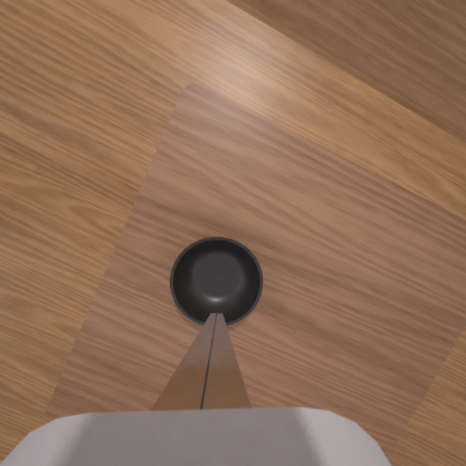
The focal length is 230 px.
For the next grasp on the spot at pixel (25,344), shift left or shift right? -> Left.
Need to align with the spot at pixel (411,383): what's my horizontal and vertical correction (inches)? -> Right by 8.7 in, down by 5.1 in.
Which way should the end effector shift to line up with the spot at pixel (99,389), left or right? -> Left.
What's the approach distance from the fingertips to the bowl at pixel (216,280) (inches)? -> 3.6 in.
